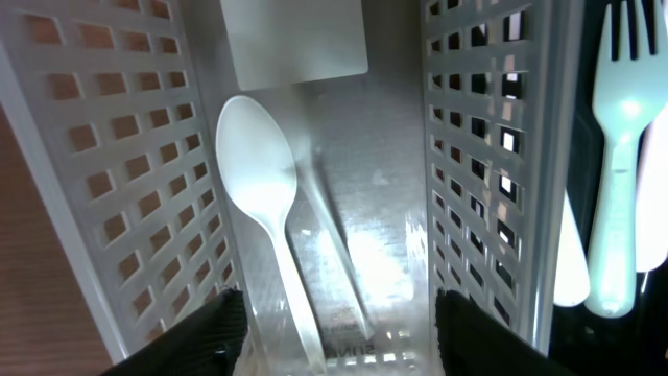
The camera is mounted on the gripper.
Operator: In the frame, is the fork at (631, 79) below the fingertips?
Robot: No.
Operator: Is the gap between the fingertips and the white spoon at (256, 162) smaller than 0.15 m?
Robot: Yes.
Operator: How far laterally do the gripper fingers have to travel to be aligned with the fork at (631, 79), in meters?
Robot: Right 0.127 m.
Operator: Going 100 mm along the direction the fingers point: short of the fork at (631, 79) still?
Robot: No.
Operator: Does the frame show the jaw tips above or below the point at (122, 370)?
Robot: Above.
